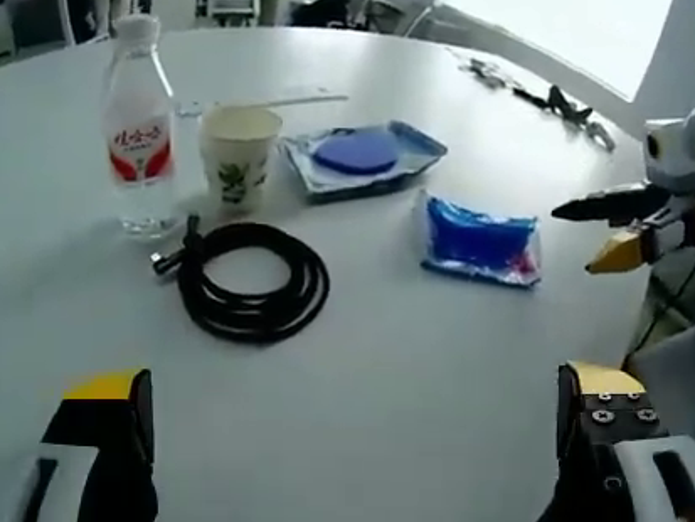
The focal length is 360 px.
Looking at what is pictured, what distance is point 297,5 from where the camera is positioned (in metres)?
2.456

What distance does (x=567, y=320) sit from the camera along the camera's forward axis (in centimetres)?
30.9

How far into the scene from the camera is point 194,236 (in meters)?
0.258

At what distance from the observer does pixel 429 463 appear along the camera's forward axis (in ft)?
0.643

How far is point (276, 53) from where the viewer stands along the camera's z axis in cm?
71.5

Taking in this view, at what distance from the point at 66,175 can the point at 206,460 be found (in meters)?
0.328

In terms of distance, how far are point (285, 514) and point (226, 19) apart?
341.0cm

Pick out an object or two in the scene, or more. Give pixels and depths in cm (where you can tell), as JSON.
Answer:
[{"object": "coiled black cable", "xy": [253, 280]}, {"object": "blue tissue pack", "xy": [482, 239], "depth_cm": 33.6}, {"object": "paper cup", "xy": [241, 155], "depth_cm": 26.5}, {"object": "water bottle", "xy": [140, 130]}, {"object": "blue disc", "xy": [362, 155], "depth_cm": 40.7}, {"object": "white round table", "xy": [344, 362], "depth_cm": 23.7}]

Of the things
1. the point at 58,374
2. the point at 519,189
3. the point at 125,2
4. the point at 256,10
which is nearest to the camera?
the point at 58,374

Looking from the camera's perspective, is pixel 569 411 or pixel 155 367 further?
pixel 155 367

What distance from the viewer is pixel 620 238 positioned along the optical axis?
21.3 centimetres

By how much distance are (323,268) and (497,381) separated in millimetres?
165

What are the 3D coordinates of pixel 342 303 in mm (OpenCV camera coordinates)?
(-4, 33, 272)

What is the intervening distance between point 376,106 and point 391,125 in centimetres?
12.4

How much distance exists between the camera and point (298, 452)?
0.616ft

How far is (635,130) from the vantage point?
157.7 cm

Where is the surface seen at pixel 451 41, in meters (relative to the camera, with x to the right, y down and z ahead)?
(0.751, -1.529, 2.091)

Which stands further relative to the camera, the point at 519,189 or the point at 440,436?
the point at 519,189
